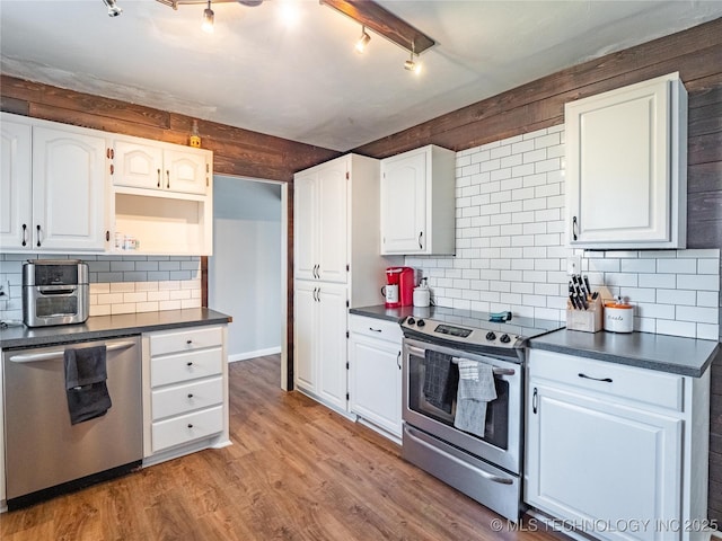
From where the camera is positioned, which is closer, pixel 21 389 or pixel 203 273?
pixel 21 389

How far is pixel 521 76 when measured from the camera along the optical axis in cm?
246

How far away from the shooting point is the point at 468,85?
102 inches

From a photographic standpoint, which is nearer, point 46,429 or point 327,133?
point 46,429

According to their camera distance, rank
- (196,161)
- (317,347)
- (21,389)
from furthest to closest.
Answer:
(317,347) → (196,161) → (21,389)

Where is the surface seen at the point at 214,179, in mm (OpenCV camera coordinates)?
(-1604, -997, 4160)

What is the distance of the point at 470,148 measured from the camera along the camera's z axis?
2.94m

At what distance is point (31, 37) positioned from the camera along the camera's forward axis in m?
2.04

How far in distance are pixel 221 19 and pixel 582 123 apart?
1936 mm

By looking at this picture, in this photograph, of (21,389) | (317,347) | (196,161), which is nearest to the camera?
(21,389)

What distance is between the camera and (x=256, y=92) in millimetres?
2695

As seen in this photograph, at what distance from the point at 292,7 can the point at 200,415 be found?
251 centimetres

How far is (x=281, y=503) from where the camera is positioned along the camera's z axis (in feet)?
6.91

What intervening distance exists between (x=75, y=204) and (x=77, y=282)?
497 mm

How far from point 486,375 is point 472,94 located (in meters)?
1.97

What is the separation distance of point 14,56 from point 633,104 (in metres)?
3.42

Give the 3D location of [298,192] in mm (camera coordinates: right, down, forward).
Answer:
(-607, -760, 3674)

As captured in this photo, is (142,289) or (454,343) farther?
(142,289)

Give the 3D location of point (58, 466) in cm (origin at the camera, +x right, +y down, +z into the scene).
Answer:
(-168, 109, 211)

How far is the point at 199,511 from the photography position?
2.03 metres

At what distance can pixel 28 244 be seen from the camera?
229cm

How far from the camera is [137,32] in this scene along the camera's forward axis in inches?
78.2

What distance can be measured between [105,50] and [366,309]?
2346 mm
